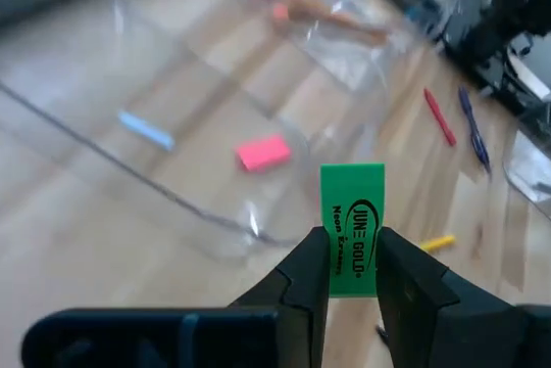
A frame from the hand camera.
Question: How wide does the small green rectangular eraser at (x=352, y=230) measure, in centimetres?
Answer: 1.6 cm

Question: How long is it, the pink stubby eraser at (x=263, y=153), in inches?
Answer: 2.0 in

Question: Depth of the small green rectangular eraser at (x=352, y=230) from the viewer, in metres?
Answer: 0.100 m

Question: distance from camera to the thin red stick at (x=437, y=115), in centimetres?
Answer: 44.0 cm

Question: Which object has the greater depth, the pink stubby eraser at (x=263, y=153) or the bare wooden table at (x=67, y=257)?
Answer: the pink stubby eraser

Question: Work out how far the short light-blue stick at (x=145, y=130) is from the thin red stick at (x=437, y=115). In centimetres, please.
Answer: 34.8 cm

